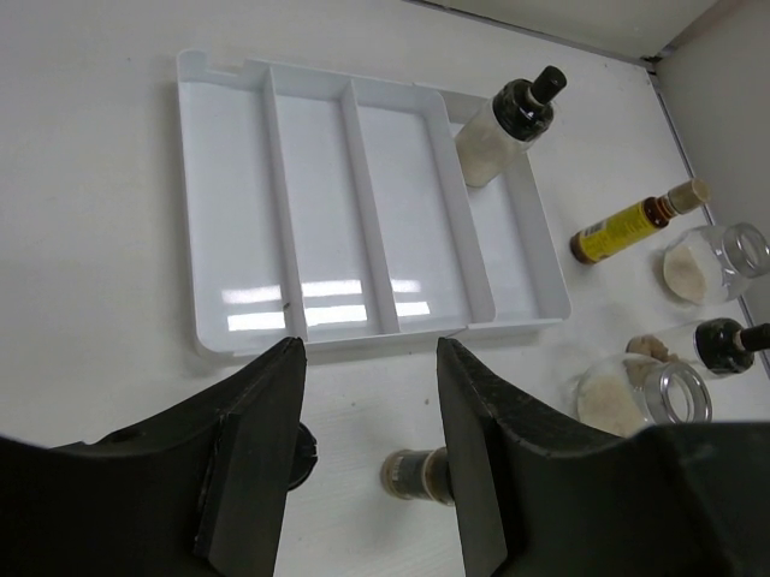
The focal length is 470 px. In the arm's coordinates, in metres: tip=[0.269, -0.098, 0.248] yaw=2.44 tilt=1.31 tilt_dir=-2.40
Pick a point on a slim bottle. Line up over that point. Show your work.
Slim bottle: pixel (651, 215)
Going straight down, the gripper lands at: (249, 428)
Gap right in the image ≈ 0.368 m
Gap up in the image ≈ 0.218 m
Image right, in the arm's axes = (cos(yaw), sin(yaw)) = (cos(2.44), sin(2.44)) = (-0.764, 0.645)
Image up, in the arm's axes = (-sin(yaw), cos(yaw)) = (-0.645, -0.764)
Move = gap right × image right + gap up × image up = 0.368 × (-0.764, 0.645) + 0.218 × (-0.645, -0.764) = (-0.422, 0.071) m
Target = tip + move = (0.269, -0.098) + (-0.422, 0.071) = (-0.153, -0.027) m
Length of the move = √((-0.422)² + 0.071²) = 0.428 m
Lined up already (within 0.02 m)? 0.428 ≥ 0.02, so no
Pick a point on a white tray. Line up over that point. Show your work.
White tray: pixel (341, 233)
Going straight down, the gripper lands at: (249, 428)
Gap right in the image ≈ 0.064 m
Gap up in the image ≈ 0.178 m
Image right, in the arm's axes = (cos(yaw), sin(yaw)) = (cos(2.44), sin(2.44)) = (-0.764, 0.645)
Image up, in the arm's axes = (-sin(yaw), cos(yaw)) = (-0.645, -0.764)
Move = gap right × image right + gap up × image up = 0.064 × (-0.764, 0.645) + 0.178 × (-0.645, -0.764) = (-0.164, -0.095) m
Target = tip + move = (0.269, -0.098) + (-0.164, -0.095) = (0.105, -0.193) m
Length of the move = √((-0.164)² + (-0.095)²) = 0.190 m
Lined up already (within 0.02 m)? 0.190 ≥ 0.02, so no
